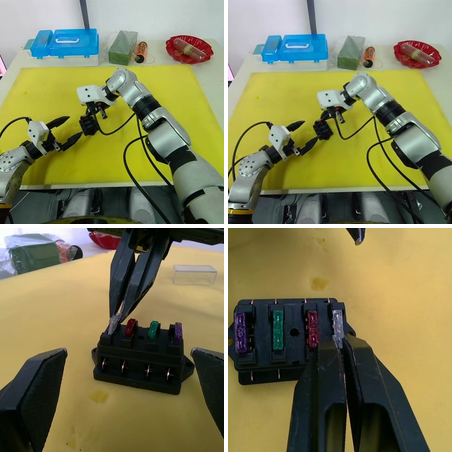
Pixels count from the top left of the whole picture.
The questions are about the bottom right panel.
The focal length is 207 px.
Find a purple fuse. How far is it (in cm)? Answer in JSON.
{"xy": [240, 332], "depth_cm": 11.6}
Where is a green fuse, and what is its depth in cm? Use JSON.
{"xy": [277, 330], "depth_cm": 12.1}
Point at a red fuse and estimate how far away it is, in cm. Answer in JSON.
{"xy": [311, 329], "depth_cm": 11.8}
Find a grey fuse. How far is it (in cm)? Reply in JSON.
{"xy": [337, 327], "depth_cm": 11.3}
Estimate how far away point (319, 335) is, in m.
0.119
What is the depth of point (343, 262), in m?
0.161
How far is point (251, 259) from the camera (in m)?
0.146
